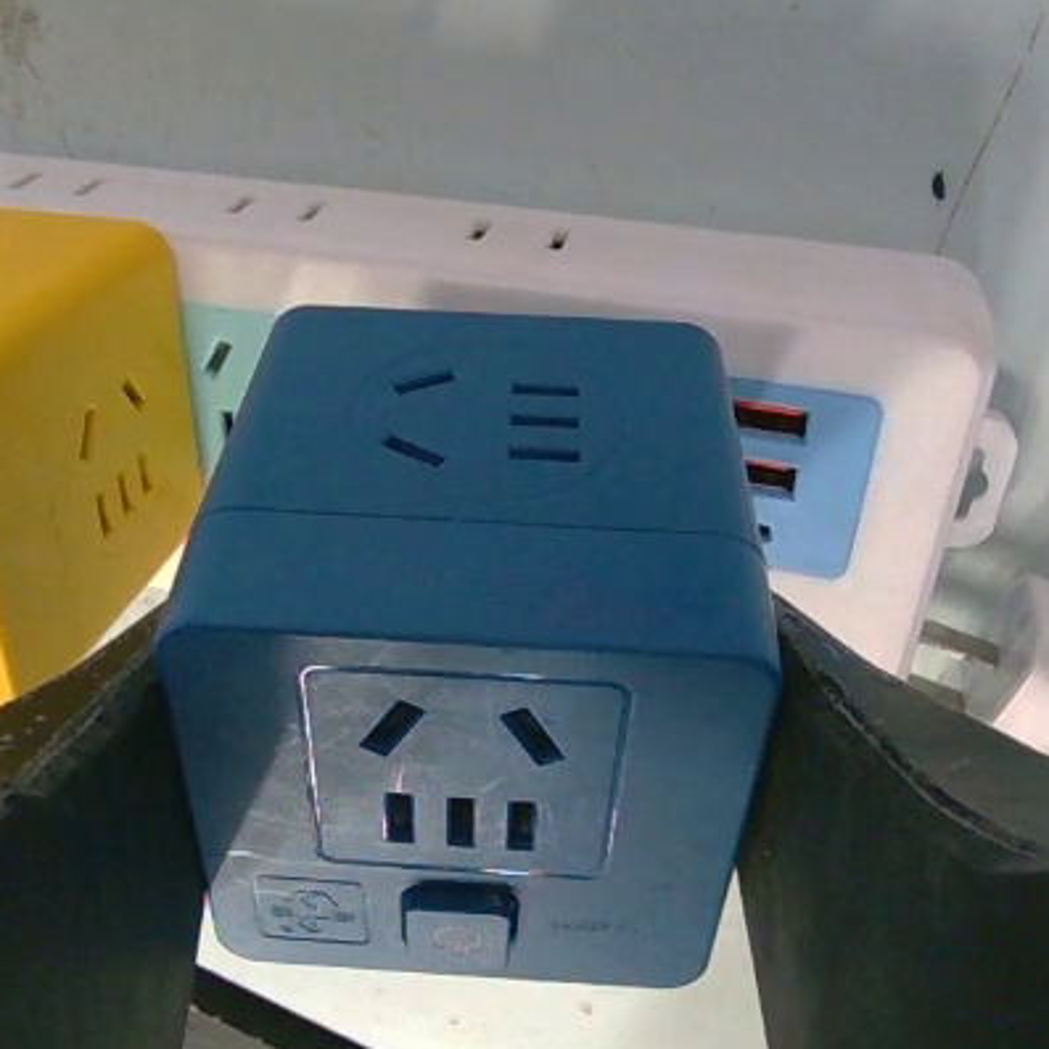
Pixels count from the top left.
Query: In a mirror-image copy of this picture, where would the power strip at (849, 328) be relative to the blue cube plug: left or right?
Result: left
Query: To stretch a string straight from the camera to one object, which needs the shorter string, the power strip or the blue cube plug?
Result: the blue cube plug
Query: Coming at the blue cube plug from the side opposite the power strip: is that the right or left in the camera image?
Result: left
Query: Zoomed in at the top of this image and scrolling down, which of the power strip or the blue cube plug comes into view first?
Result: the power strip
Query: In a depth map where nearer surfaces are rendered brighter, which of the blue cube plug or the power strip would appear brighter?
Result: the blue cube plug
